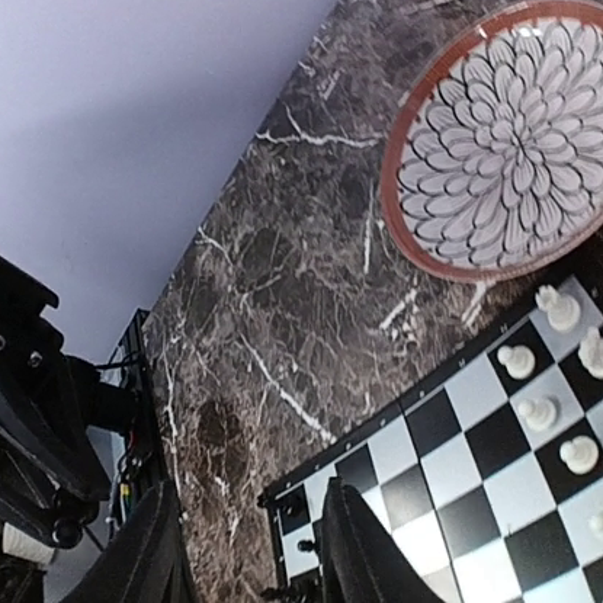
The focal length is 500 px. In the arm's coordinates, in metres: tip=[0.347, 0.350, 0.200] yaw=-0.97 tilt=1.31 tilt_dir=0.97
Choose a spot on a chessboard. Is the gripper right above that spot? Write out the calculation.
Chessboard: at (474, 493)
Where the gripper would land: (562, 514)
Gap right in the image ≈ -0.045 m
Gap up in the image ≈ 0.024 m
Image right, in the arm's axes = (cos(yaw), sin(yaw)) = (cos(-0.97), sin(-0.97)) = (0.565, -0.825)
Image up, in the arm's axes = (-sin(yaw), cos(yaw)) = (0.825, 0.565)
Move = gap right · image right + gap up · image up = -0.045 · (0.565, -0.825) + 0.024 · (0.825, 0.565) = (-0.006, 0.051) m
Goal = tip + move = (0.347, 0.350) + (-0.006, 0.051) = (0.341, 0.401) m
Length of the move = √((-0.006)² + 0.051²) = 0.051 m
Lined up (within 0.02 m)? 0.051 ≥ 0.02, so no
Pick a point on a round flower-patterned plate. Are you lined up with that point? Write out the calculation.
Round flower-patterned plate: at (519, 144)
Where the gripper would land: (562, 514)
Gap right in the image ≈ 0.045 m, after correcting for the viewing angle (in raw pixels, the point is left of the landing spot)
Gap up in the image ≈ 0.218 m
Image right, in the arm's axes = (cos(yaw), sin(yaw)) = (cos(-0.97), sin(-0.97)) = (0.565, -0.825)
Image up, in the arm's axes = (-sin(yaw), cos(yaw)) = (0.825, 0.565)
Move = gap right · image right + gap up · image up = 0.045 · (0.565, -0.825) + 0.218 · (0.825, 0.565) = (0.205, 0.086) m
Goal = tip + move = (0.347, 0.350) + (0.205, 0.086) = (0.552, 0.436) m
Length of the move = √(0.205² + 0.086²) = 0.222 m
Lined up (within 0.02 m)? 0.222 ≥ 0.02, so no
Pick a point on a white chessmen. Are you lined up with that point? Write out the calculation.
White chessmen: at (561, 308)
Where the gripper would land: (562, 514)
Gap right in the image ≈ 0.029 m
Gap up in the image ≈ 0.095 m
Image right, in the arm's axes = (cos(yaw), sin(yaw)) = (cos(-0.97), sin(-0.97)) = (0.565, -0.825)
Image up, in the arm's axes = (-sin(yaw), cos(yaw)) = (0.825, 0.565)
Move = gap right · image right + gap up · image up = 0.029 · (0.565, -0.825) + 0.095 · (0.825, 0.565) = (0.095, 0.030) m
Goal = tip + move = (0.347, 0.350) + (0.095, 0.030) = (0.442, 0.380) m
Length of the move = √(0.095² + 0.030²) = 0.100 m
Lined up (within 0.02 m)? 0.100 ≥ 0.02, so no
